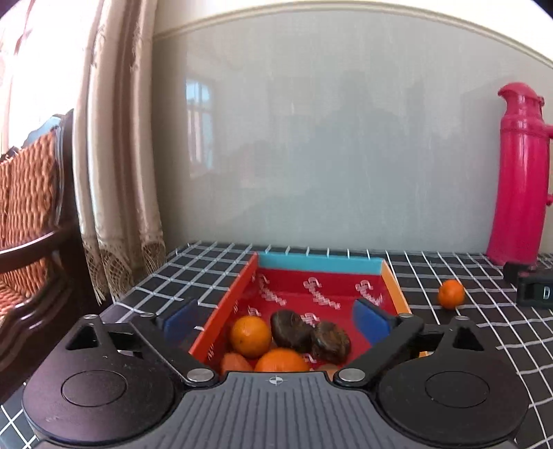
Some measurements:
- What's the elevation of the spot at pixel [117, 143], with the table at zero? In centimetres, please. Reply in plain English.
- It's 24.0 cm up.
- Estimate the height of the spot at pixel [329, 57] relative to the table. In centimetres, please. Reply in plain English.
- Its height is 39.8 cm.
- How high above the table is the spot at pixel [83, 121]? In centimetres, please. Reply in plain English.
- Its height is 30.5 cm.
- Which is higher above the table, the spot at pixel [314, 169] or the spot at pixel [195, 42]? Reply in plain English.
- It's the spot at pixel [195, 42].
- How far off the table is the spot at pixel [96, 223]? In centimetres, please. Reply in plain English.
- It's 7.3 cm up.
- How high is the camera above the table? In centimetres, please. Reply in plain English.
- The camera is at 18.7 cm.
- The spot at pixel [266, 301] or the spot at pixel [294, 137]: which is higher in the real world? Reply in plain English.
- The spot at pixel [294, 137] is higher.
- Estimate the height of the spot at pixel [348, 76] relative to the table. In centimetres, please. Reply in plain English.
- Its height is 35.3 cm.
